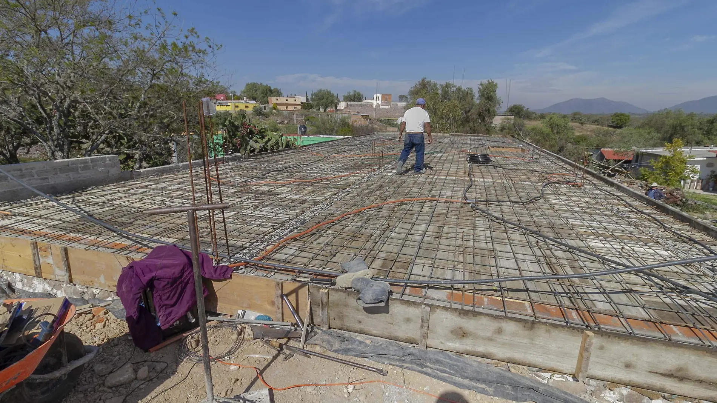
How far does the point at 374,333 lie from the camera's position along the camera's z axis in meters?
2.42

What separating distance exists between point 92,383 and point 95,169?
4151mm

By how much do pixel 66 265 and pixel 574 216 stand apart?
5.37 m

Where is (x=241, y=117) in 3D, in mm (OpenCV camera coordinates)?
(-3251, -2337, 9289)

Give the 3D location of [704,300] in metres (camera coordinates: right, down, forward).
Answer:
(2.42, 0.69, 2.33)

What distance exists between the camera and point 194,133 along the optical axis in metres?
9.50

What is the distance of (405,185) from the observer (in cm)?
553

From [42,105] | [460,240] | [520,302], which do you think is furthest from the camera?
[42,105]

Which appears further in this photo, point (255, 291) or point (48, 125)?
point (48, 125)

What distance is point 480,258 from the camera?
115 inches

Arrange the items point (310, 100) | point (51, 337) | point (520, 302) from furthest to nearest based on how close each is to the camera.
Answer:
1. point (310, 100)
2. point (520, 302)
3. point (51, 337)

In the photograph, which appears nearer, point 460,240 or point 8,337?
point 8,337

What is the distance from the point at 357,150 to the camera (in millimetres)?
9961

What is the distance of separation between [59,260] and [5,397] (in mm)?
1468

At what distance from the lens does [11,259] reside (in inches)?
126

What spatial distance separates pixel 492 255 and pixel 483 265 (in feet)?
0.82

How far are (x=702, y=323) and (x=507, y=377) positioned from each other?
4.13 ft

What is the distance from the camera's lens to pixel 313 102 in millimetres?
60000

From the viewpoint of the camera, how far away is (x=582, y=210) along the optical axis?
4293 mm

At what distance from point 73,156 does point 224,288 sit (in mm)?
7342

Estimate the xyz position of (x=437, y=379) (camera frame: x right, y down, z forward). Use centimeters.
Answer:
(50, 113, 212)

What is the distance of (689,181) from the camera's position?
2234cm

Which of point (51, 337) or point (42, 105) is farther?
point (42, 105)
